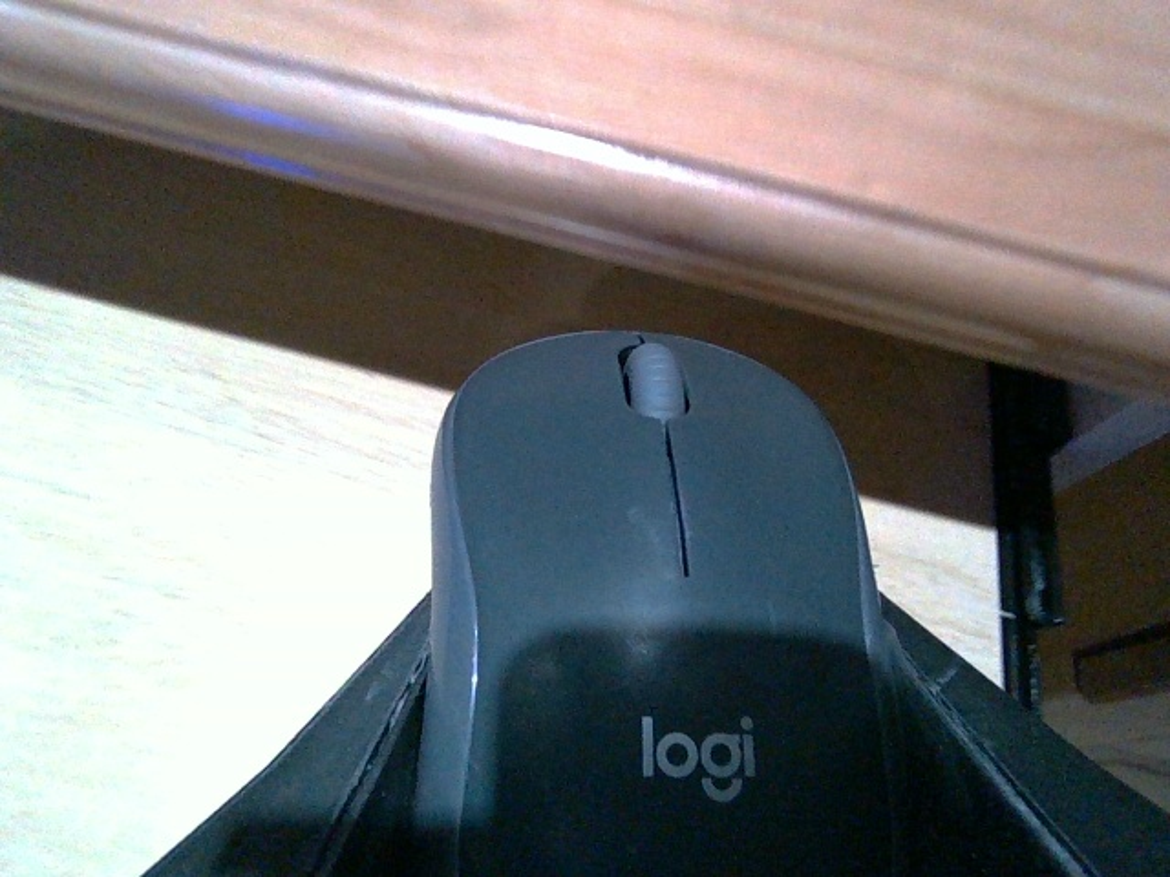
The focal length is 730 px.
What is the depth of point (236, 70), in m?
0.105
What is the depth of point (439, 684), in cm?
7.6
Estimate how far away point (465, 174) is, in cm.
10.6
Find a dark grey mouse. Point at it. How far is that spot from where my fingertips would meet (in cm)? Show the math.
Where the fingertips would meet: pixel (642, 610), depth ≈ 10.0 cm
Dark grey mouse: pixel (660, 695), depth ≈ 7.3 cm
Ahead = object depth − fingertip depth = 7.3 − 10.0 = -2.7 cm
Right of the fingertips ≈ 0.0 cm
Down from the fingertips ≈ 0.2 cm
Total distance = √(ahead² + right² + down²) = √((-2.7)² + 0.0² + 0.2²) = 2.7 cm
